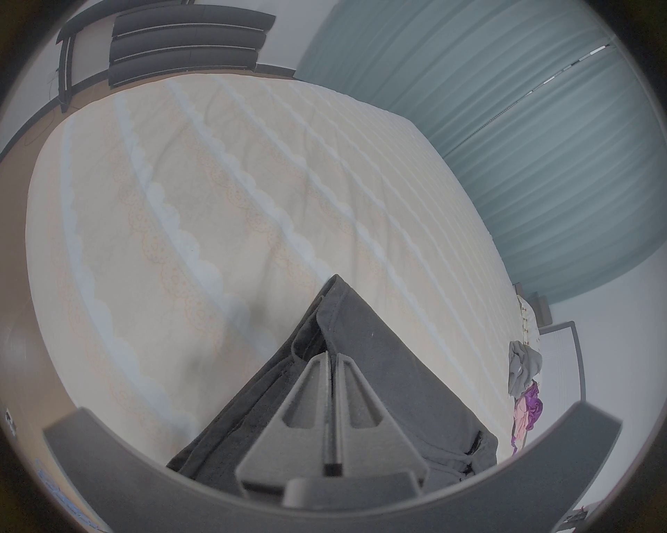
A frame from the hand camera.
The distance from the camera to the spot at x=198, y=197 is 4.7 inches.
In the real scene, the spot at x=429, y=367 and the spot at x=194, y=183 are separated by 12.7 inches, point to point.
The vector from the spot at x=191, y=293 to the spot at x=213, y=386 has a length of 2.4 inches.
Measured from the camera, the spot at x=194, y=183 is 4.8 inches away.
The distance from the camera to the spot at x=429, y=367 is 7.7 inches.
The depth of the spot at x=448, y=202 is 19.9 inches.
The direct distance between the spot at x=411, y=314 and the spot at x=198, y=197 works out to 9.9 inches.
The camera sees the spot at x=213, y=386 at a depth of 3.4 inches.
